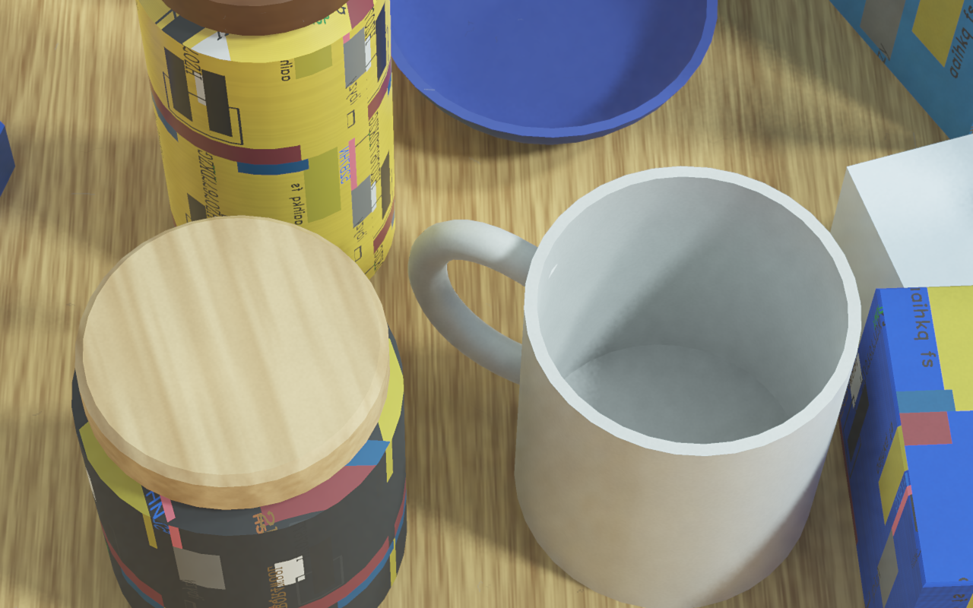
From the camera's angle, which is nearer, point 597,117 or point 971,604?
point 971,604

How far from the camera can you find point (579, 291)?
622 mm

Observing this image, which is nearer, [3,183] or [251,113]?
[251,113]

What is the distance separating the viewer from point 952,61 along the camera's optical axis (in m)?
0.682

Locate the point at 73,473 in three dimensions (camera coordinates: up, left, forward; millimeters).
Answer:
(-45, 109, 644)

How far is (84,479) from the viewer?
643mm

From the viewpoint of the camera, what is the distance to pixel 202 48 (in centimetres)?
56.7

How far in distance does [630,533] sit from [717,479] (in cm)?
3.7

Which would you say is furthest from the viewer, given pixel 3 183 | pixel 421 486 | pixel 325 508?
pixel 3 183

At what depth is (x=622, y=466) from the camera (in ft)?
1.859

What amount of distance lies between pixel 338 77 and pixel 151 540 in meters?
0.118

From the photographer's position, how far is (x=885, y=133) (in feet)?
2.314

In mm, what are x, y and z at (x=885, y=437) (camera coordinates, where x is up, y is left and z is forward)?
(-32, -97, 593)

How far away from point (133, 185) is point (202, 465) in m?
0.177

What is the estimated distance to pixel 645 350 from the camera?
66.2 cm

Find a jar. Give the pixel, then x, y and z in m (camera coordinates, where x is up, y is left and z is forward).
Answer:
[243, 421], at (-0.026, 0.053, 0.539)

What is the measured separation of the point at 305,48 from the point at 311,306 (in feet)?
0.201

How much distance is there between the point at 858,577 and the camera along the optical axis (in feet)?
2.076
